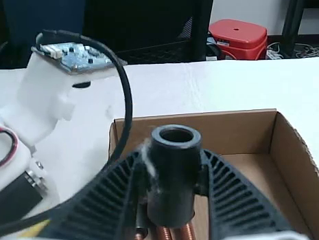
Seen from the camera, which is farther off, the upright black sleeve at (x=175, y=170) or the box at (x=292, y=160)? the box
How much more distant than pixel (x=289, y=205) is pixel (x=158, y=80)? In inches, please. 6.7 inches
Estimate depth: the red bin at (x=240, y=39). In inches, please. 46.6 inches
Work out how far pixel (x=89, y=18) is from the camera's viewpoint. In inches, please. 21.6 inches
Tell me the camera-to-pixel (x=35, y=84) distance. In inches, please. 7.0 inches
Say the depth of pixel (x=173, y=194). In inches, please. 4.8 inches
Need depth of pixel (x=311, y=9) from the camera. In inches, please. 66.6 inches
